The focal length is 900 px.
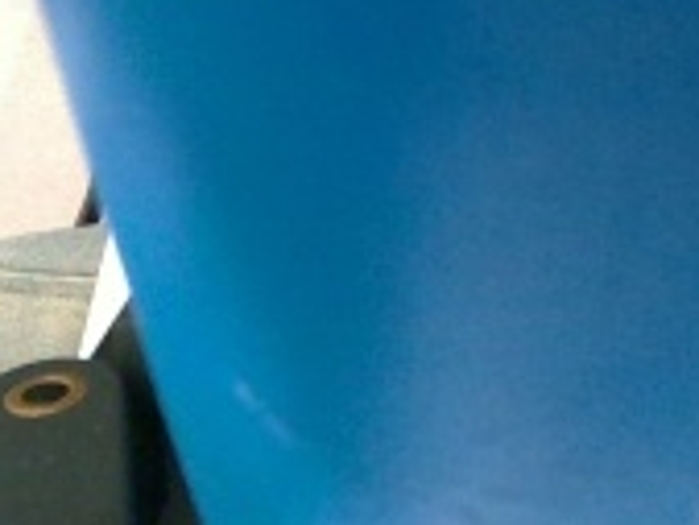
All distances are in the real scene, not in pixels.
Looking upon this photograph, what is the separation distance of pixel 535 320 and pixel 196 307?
0.022 metres

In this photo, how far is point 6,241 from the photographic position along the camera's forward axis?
38.4 centimetres

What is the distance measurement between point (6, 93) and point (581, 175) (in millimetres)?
1269

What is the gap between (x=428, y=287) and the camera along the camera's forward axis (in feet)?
0.168

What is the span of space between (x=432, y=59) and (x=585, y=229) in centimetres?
1.2

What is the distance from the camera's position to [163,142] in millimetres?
50

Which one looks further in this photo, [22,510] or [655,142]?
[22,510]

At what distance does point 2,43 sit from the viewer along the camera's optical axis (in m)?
1.265

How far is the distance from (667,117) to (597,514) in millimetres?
33

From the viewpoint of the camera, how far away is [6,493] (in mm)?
69

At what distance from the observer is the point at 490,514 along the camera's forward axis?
6.4cm

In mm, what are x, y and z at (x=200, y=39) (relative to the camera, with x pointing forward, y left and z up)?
(45, 7, 11)

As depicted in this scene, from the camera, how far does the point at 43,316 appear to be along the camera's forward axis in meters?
0.347

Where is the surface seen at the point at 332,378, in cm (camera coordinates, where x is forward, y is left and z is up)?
(5.8, 0.1, -0.7)

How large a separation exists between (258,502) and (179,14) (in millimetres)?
41

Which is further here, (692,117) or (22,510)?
(22,510)

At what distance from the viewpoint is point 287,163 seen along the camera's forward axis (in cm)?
4.8

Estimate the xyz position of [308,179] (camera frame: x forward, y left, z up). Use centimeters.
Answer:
(4.8, 0.2, 0.5)

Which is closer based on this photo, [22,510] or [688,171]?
[688,171]

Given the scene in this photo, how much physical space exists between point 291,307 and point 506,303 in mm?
13

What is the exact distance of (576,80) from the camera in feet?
0.134
